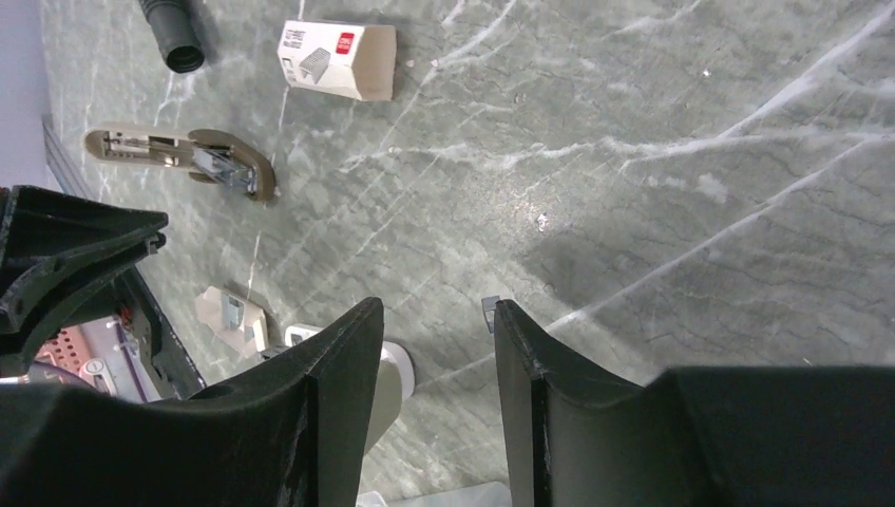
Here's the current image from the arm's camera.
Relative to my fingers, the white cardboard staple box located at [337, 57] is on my left.
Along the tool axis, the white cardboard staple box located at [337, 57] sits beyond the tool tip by 9.2 centimetres.
